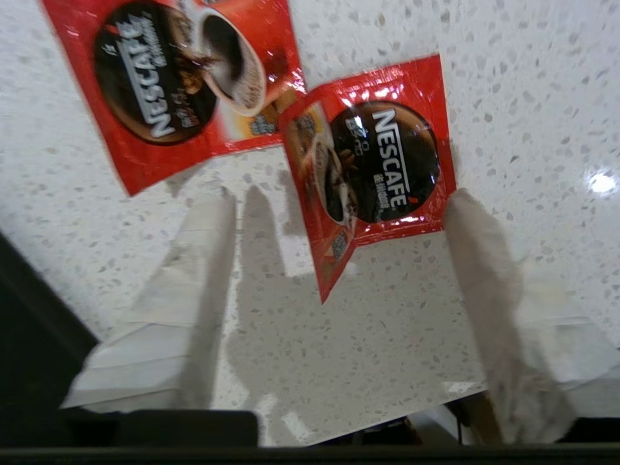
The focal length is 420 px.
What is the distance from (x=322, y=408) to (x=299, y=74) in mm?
143

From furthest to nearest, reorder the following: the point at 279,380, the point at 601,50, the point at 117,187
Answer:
1. the point at 279,380
2. the point at 117,187
3. the point at 601,50

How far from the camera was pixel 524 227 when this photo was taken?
145 millimetres

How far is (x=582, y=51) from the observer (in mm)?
121

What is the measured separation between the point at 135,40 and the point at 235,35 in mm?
29

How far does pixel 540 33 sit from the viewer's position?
4.73 inches

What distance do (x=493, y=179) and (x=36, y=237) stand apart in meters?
0.17

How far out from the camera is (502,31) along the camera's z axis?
0.396 ft

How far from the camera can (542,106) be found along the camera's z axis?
0.13m

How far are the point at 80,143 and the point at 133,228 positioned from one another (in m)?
0.04

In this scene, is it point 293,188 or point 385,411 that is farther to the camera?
point 385,411

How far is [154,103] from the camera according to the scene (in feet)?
0.42

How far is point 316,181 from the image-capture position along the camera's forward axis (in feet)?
0.46

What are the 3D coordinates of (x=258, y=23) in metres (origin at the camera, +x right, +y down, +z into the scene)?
(-0.015, -0.062, 0.124)

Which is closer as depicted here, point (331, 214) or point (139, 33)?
point (139, 33)

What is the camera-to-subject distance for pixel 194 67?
13.1 centimetres

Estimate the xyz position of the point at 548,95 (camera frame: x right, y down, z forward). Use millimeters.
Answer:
(72, -41, 127)

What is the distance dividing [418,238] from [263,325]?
73 mm

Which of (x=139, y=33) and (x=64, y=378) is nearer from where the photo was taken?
(x=139, y=33)

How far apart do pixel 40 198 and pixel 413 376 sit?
0.17 meters

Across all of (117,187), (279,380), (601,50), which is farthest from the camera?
(279,380)

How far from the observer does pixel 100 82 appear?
119 mm

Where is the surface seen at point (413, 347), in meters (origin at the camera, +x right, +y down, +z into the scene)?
(0.042, 0.047, 0.171)
